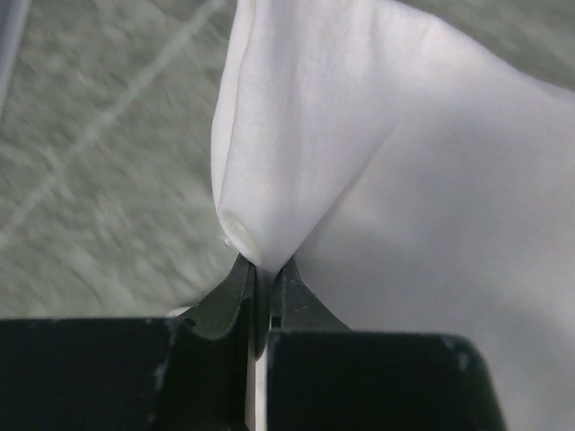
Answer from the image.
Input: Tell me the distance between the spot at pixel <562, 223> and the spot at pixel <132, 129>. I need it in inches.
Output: 7.8 in.
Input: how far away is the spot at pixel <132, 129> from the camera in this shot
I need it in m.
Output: 0.181 m.
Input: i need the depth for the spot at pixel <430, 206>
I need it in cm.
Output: 14.9 cm.
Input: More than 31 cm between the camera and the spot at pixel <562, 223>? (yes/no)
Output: No.
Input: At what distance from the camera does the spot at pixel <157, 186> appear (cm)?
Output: 18.2 cm.
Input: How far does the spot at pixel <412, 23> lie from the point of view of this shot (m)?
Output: 0.136 m.
